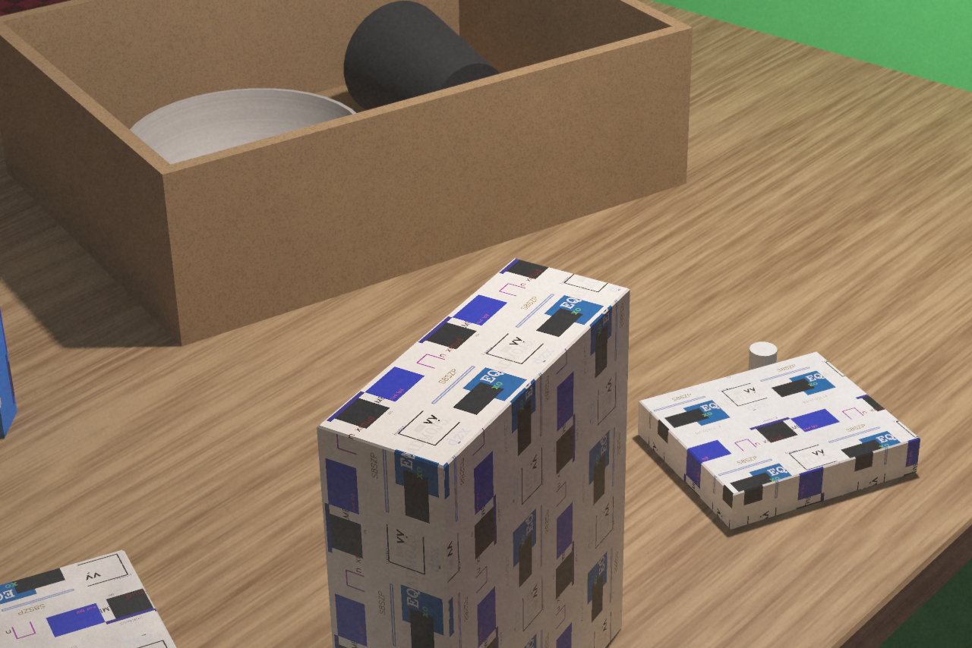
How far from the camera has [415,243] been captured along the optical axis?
1.287 metres

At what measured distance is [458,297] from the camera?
4.155ft

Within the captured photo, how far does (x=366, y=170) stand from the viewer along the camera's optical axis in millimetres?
1239

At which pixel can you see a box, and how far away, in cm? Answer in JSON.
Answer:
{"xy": [777, 438], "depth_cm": 107.7}

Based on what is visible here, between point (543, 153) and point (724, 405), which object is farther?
point (543, 153)

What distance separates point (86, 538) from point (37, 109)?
394 mm

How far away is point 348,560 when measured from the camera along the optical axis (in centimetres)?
81.1

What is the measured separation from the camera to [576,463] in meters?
0.872

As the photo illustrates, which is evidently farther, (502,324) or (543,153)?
(543,153)

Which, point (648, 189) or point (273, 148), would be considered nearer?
point (273, 148)

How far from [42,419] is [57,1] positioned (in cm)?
276.1

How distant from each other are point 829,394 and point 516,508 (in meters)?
0.344

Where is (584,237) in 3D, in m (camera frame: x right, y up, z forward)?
(0.068, 0.059, 1.334)

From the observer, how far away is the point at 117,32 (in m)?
1.426

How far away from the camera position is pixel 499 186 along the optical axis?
51.42 inches

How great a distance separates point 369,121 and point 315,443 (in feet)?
0.732

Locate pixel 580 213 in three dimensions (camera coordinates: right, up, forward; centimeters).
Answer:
(6.6, 7.7, 135.8)

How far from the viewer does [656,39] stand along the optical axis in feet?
4.356
